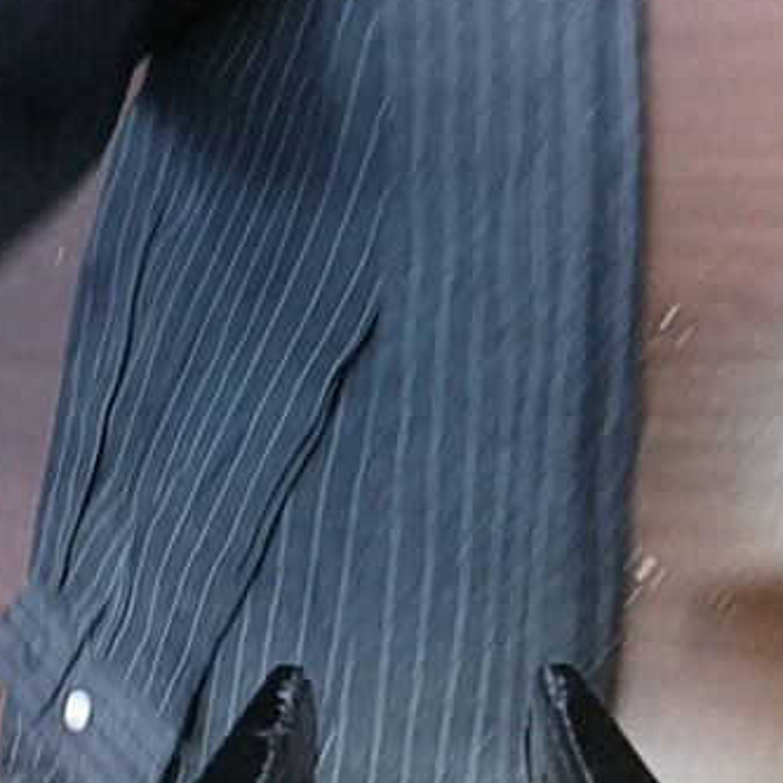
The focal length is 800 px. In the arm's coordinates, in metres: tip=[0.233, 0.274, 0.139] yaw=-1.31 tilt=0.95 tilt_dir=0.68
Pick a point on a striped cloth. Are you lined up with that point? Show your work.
Striped cloth: pixel (375, 309)
Where the gripper would land, going straight down: (657, 649)
Gap right in the picture ≈ -0.081 m
Gap up in the picture ≈ 0.114 m
Picture right, in the arm's axes = (cos(yaw), sin(yaw)) = (cos(-1.31), sin(-1.31)) = (0.258, -0.966)
Picture up, in the arm's axes = (-sin(yaw), cos(yaw)) = (0.966, 0.258)
Move = gap right × picture right + gap up × picture up = -0.081 × (0.258, -0.966) + 0.114 × (0.966, 0.258) = (0.089, 0.108) m
New position = tip + move = (0.233, 0.274) + (0.089, 0.108) = (0.322, 0.382) m
Distance to move = √(0.089² + 0.108²) = 0.140 m
Lined up (within 0.02 m)? 0.140 ≥ 0.02, so no
